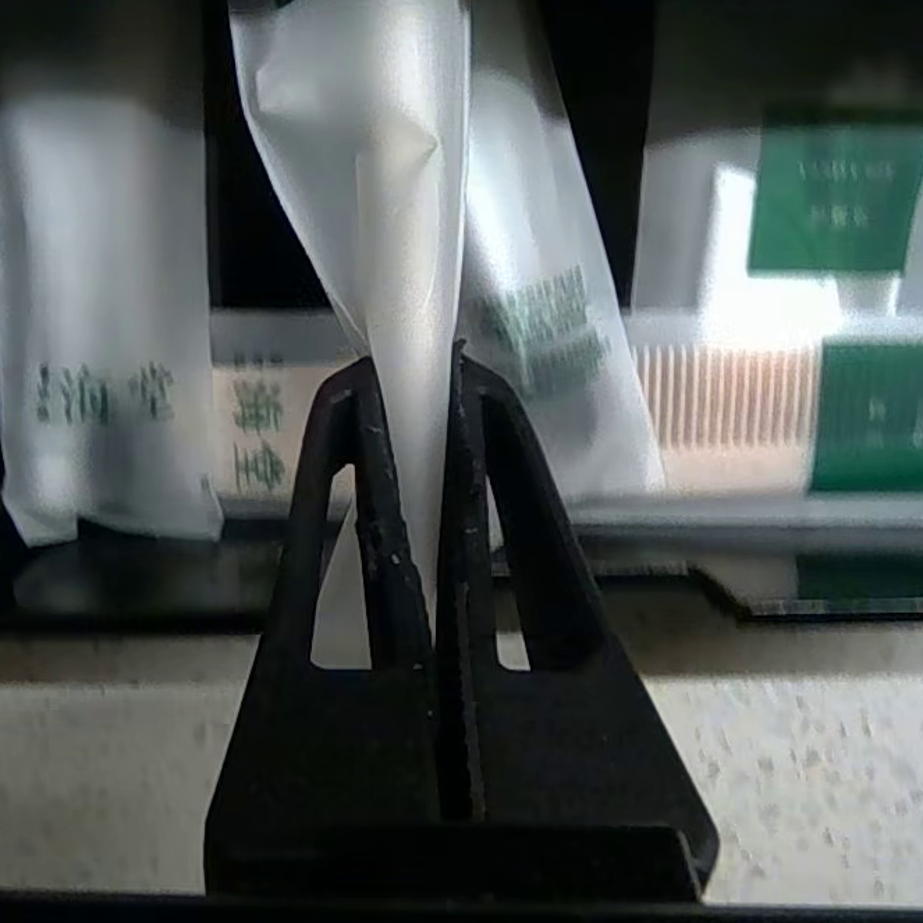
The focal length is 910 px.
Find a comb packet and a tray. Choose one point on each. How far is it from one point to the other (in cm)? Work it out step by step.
Comb packet: pixel (851, 401), depth ≈ 15.7 cm
Tray: pixel (244, 577), depth ≈ 14.9 cm
Gap across the image ≈ 10.9 cm
Depth gap = 15.7 − 14.9 = 0.8 cm
Straight-line distance = √(gap across the image² + depth gap²) = √(10.9² + 0.8²) = 10.9 cm
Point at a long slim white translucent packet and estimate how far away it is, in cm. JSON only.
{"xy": [371, 159], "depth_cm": 11.6}
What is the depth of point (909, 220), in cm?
15.4
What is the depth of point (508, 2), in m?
0.136
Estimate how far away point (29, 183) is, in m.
0.143
